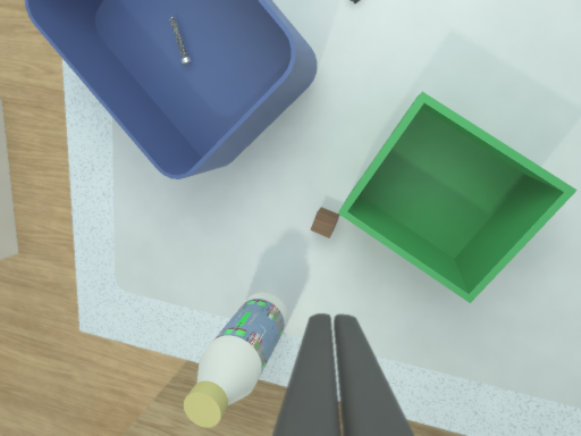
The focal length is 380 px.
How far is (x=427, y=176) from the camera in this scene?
0.337 metres

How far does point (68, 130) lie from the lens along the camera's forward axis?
0.425 m

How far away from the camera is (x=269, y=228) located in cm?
39.1

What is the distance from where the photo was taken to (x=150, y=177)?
16.25 inches

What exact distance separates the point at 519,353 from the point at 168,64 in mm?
430

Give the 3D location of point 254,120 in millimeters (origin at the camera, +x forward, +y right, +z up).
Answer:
(311, -29, 79)

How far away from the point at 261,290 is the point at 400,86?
241mm

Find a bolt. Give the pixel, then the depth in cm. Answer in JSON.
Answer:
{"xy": [179, 42], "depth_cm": 35.7}

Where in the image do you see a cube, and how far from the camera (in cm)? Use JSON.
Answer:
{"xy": [325, 221], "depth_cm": 35.4}

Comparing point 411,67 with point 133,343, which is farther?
point 133,343

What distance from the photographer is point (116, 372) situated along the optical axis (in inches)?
59.22

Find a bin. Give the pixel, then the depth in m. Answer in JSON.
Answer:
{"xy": [453, 198], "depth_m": 0.336}

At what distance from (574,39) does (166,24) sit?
34.3 centimetres

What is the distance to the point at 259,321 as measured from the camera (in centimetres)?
35.9

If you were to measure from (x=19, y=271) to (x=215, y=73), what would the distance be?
154.8 centimetres

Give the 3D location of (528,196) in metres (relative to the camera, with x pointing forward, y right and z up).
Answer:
(0.290, 0.179, 0.016)

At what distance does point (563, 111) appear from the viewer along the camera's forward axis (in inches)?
11.88

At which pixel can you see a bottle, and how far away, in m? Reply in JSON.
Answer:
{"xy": [236, 358], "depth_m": 0.309}

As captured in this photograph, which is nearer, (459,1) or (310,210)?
(459,1)

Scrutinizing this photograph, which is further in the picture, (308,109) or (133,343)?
(133,343)

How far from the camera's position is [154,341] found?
1.535 ft
